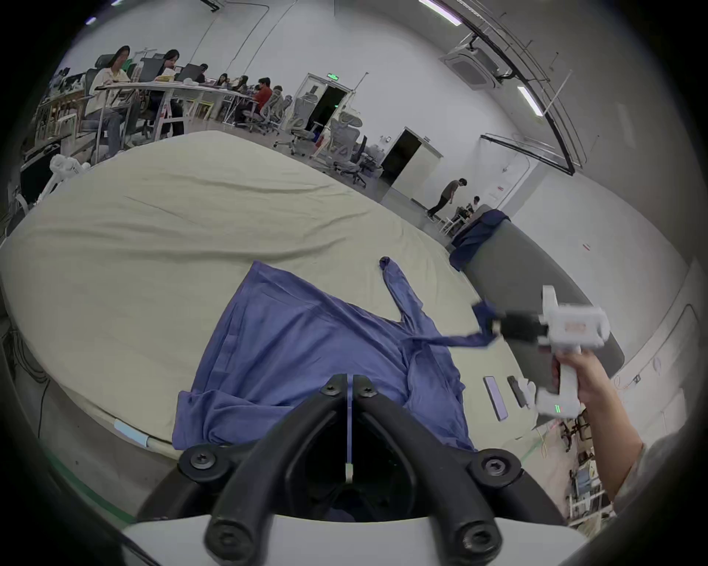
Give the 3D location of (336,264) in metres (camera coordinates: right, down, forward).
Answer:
(-0.047, -0.054, 0.572)

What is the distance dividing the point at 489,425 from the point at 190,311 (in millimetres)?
752

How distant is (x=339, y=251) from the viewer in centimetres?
62.9

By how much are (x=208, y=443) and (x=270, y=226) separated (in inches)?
19.77

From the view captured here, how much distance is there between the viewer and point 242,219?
476 millimetres

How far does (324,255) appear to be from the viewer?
571mm

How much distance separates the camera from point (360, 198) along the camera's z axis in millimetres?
1238

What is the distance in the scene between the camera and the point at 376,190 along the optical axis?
15.645 ft

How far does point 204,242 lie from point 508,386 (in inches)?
42.57

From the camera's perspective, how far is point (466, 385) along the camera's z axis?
0.504 m

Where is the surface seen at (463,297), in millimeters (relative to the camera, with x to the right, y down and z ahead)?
(567, 67, 996)

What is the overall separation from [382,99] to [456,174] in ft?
12.217

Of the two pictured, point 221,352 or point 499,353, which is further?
point 499,353

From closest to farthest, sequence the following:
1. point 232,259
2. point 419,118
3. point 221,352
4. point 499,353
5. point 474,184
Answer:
point 221,352, point 232,259, point 499,353, point 419,118, point 474,184

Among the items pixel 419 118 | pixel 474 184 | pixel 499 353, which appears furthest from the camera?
pixel 474 184

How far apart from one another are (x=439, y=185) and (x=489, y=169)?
7.565 feet

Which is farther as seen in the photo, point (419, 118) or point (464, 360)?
point (419, 118)

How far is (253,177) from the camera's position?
2.240 ft

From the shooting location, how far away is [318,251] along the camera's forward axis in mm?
564

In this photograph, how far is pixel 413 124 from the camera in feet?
17.596

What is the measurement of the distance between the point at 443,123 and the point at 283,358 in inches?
316.52

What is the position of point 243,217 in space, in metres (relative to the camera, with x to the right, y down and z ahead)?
(-0.290, -0.175, 0.484)
